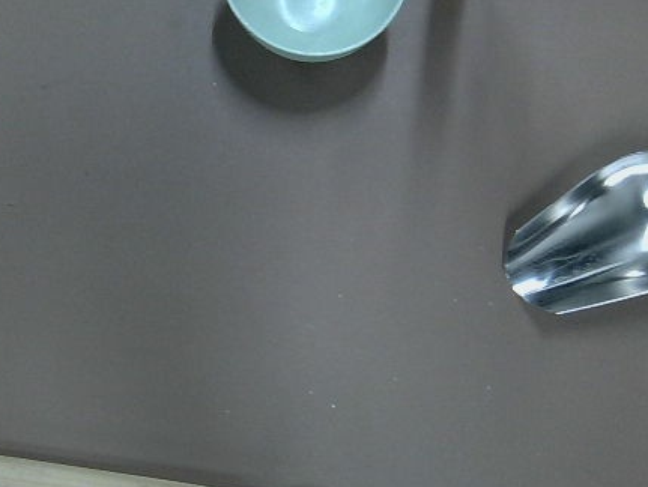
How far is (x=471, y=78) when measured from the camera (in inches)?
21.96

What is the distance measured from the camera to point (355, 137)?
0.55m

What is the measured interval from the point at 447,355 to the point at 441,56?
0.759ft

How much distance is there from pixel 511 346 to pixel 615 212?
12.2cm

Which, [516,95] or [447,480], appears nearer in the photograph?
[447,480]

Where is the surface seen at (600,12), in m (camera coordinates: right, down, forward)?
(0.215, -0.179, 0.573)

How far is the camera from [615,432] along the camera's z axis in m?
0.53

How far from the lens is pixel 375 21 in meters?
0.52

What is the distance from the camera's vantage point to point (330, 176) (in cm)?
54.0

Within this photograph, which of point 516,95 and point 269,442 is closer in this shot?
point 269,442

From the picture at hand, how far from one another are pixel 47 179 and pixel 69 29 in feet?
0.39

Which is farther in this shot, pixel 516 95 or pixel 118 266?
pixel 516 95

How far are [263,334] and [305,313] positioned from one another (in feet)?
0.12

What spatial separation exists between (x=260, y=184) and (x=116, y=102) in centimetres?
12.8

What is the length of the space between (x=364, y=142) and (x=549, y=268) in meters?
0.17

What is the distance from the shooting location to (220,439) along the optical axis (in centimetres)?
50.9

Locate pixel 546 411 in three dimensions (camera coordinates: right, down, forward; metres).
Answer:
(0.167, 0.127, 0.532)

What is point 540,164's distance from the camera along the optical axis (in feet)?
1.82

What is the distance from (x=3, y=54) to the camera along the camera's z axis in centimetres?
53.0

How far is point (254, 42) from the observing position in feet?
1.80

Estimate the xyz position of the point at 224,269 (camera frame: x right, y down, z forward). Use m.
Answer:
(-0.075, 0.020, 0.524)
